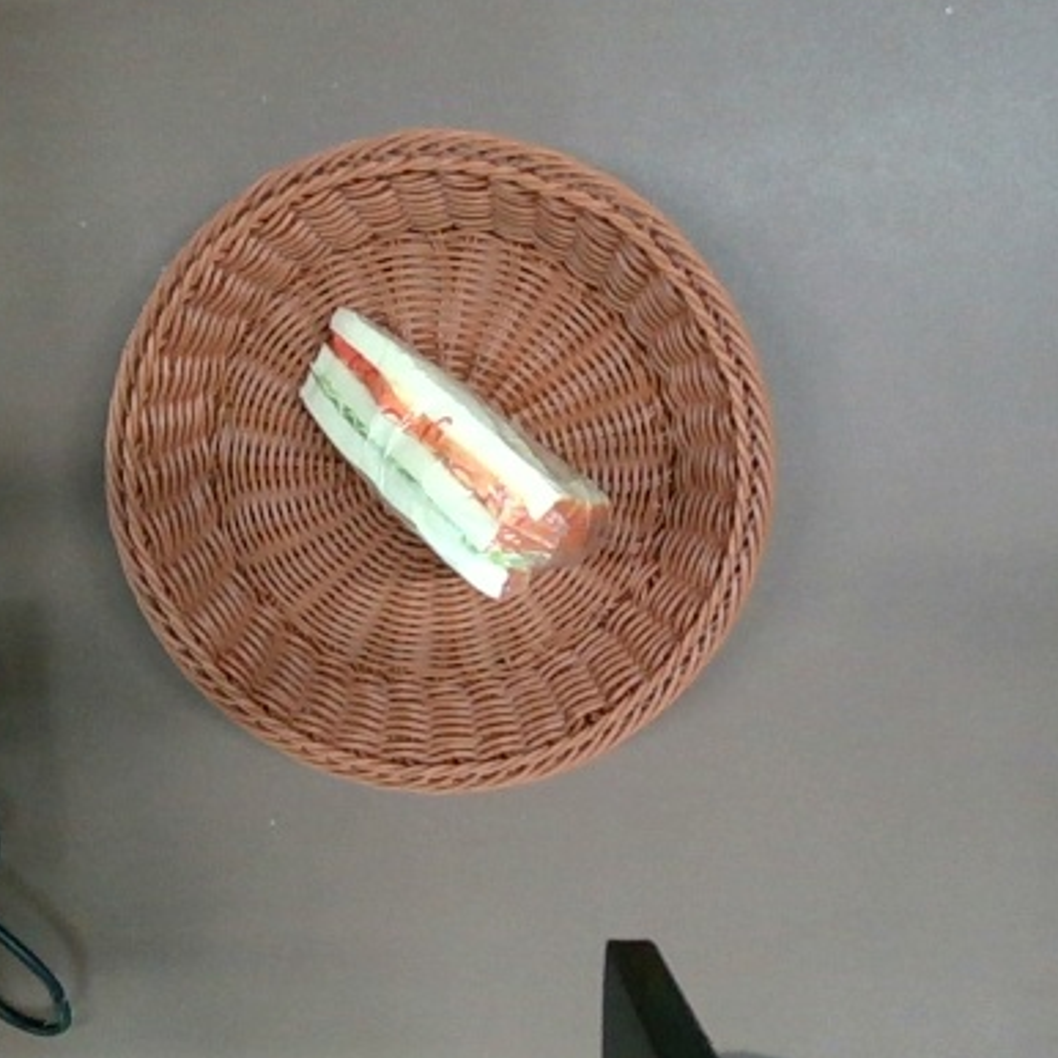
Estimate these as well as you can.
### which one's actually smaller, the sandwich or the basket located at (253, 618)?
the sandwich

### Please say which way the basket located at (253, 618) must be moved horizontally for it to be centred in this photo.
right

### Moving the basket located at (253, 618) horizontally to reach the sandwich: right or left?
right

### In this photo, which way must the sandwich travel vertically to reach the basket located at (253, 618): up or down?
down

